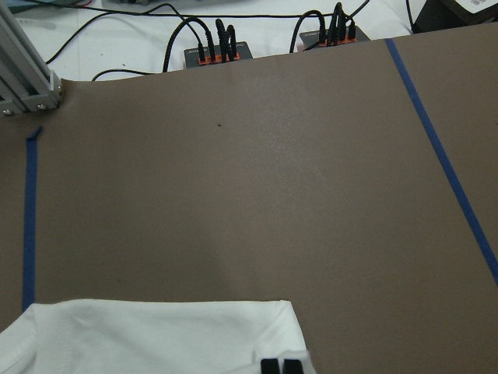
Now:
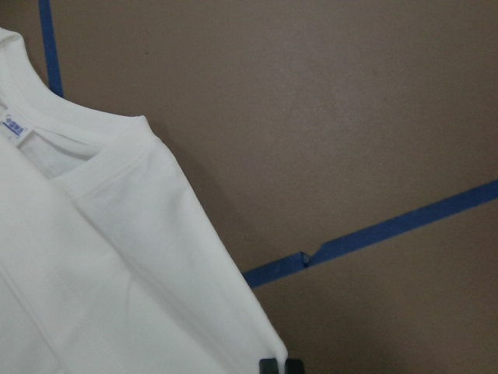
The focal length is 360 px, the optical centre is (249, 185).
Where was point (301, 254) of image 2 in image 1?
out of view
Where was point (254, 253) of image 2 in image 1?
out of view
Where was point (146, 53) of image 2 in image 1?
[119, 277]
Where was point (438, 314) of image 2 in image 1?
out of view
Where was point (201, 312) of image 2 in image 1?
out of view
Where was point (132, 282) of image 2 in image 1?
out of view
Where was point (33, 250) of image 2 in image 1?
out of view
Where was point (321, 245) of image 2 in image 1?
out of view
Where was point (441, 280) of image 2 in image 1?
out of view
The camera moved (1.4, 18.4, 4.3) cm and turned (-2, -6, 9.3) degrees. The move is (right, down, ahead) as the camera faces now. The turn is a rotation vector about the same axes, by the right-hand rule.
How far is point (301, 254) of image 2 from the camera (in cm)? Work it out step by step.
In image 1: out of view, so can't triangulate
Estimated depth ≈ 20.4 cm
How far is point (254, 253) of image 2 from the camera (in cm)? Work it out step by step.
In image 1: out of view, so can't triangulate
Estimated depth ≈ 20.9 cm
